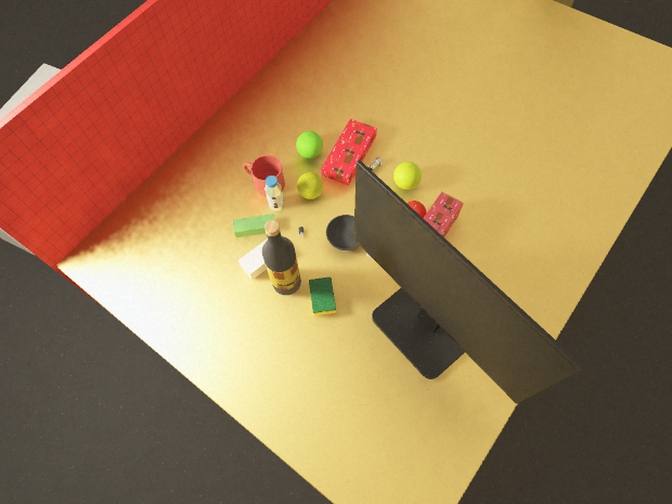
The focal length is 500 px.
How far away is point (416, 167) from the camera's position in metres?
1.373

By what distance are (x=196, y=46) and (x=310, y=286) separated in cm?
72.2

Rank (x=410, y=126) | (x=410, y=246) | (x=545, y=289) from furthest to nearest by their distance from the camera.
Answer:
(x=410, y=126) → (x=545, y=289) → (x=410, y=246)

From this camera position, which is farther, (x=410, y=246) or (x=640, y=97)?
(x=640, y=97)

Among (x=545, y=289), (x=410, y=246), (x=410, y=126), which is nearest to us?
(x=410, y=246)

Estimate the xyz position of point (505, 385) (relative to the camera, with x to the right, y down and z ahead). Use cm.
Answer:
(34.8, 27.6, 104.0)

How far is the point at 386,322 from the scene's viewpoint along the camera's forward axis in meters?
1.238

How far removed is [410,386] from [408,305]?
200mm

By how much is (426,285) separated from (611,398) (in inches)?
56.86

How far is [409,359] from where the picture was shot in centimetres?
119.7

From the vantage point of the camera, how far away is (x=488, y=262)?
1.316 metres

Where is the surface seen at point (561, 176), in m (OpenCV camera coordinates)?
(0.629, -0.211, 1.430)

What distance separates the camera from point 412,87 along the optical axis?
62.44 inches

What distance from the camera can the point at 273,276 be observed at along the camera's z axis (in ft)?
3.890

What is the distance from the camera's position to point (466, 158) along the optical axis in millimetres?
1462

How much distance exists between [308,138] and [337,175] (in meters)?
0.136

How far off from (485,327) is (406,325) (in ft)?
1.003

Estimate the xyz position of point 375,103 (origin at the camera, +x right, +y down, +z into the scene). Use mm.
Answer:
(121, -460, 1560)

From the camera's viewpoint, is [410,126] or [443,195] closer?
[443,195]

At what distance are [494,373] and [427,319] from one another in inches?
8.17

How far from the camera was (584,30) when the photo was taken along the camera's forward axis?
1675mm

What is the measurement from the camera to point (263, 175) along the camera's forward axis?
1446 millimetres

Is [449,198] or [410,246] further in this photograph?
[449,198]
